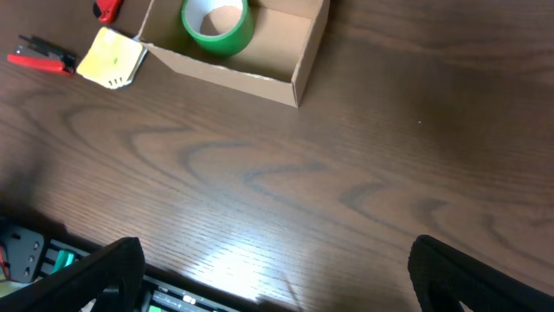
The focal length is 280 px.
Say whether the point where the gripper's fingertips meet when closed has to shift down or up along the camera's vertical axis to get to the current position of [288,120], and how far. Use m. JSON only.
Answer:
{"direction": "up", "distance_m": 0.081}

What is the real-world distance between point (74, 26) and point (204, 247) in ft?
1.339

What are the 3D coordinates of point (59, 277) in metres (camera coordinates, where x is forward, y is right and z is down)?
(0.065, -0.051, 0.029)

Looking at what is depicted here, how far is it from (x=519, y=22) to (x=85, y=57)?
0.609 metres

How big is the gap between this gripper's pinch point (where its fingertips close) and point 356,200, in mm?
291

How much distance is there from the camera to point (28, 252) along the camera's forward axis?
14.94 inches

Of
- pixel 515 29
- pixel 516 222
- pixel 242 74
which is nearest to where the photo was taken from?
pixel 242 74

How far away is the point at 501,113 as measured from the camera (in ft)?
1.159

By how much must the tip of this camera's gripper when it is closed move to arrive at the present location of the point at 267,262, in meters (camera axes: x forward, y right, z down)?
(0.276, -0.009, 0.107)

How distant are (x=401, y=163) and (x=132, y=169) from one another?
37.6cm

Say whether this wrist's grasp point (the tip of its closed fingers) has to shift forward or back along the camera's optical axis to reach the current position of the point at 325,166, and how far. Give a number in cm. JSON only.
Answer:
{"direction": "forward", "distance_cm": 28.0}

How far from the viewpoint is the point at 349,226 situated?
0.362 m

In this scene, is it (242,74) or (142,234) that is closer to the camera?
(242,74)

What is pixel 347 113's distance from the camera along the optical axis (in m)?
0.378

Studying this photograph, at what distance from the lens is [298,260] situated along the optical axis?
1.199 feet

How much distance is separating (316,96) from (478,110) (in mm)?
208

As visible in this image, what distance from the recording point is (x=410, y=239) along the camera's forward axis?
0.351m

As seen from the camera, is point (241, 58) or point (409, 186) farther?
point (241, 58)

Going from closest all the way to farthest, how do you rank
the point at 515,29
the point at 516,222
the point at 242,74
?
the point at 242,74 → the point at 516,222 → the point at 515,29

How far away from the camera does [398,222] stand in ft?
1.165

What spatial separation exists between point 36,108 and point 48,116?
0.025 m

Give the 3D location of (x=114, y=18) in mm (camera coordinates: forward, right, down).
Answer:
(439, -252, -215)

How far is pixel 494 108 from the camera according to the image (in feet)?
1.165

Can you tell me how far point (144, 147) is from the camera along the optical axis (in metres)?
0.411

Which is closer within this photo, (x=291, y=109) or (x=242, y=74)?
(x=242, y=74)

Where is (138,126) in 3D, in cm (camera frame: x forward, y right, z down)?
(41.5, -20.1, -4.3)

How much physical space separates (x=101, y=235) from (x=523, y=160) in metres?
0.573
